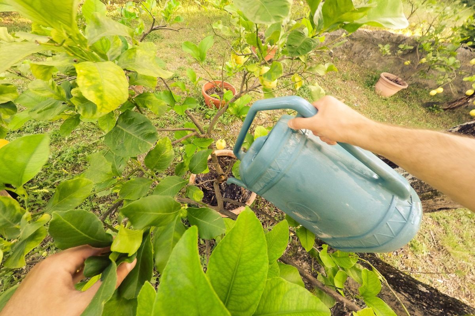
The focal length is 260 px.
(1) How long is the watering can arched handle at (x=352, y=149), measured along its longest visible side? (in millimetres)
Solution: Roughly 314 mm at its longest.
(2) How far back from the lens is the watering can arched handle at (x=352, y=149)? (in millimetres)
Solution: I'd estimate 462 mm.
